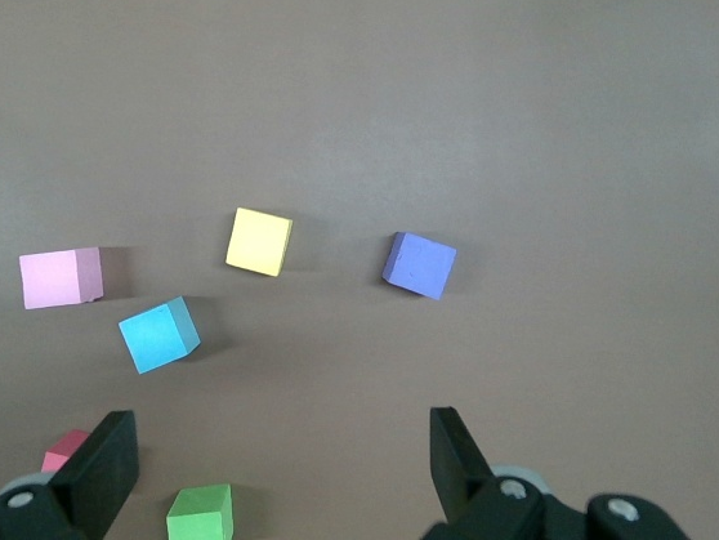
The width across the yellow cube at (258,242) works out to 2.3 inches.
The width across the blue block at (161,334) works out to 2.9 inches.
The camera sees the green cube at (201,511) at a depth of 21.6 inches.
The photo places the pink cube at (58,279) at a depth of 20.8 inches.
